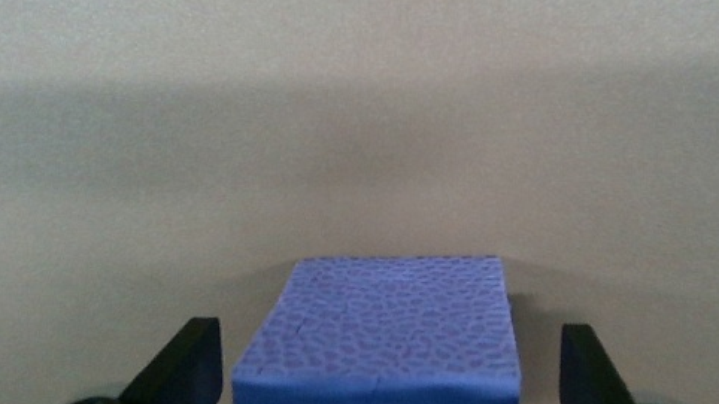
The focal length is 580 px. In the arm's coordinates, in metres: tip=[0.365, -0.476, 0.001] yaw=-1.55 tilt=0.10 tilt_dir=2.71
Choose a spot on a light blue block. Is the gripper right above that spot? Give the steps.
Light blue block: pixel (375, 377)
Going straight down, the gripper lands at: (394, 338)
Offset right in the image ≈ 0.002 m
Offset up in the image ≈ 0.024 m, after correcting for the viewing angle (in raw pixels, the point is below the landing spot)
Image right, in the arm's axes = (cos(yaw), sin(yaw)) = (cos(-1.55), sin(-1.55)) = (0.021, -1.000)
Image up, in the arm's axes = (-sin(yaw), cos(yaw)) = (1.000, 0.021)
Move = offset right * image right + offset up * image up = 0.002 * (0.021, -1.000) + 0.024 * (1.000, 0.021) = (0.024, -0.001) m
Target = tip + move = (0.365, -0.476) + (0.024, -0.001) = (0.389, -0.477) m
Length of the move = sqrt(0.024^2 + (-0.001)^2) = 0.024 m
Lined up (within 0.02 m)? 0.024 >= 0.02, so no
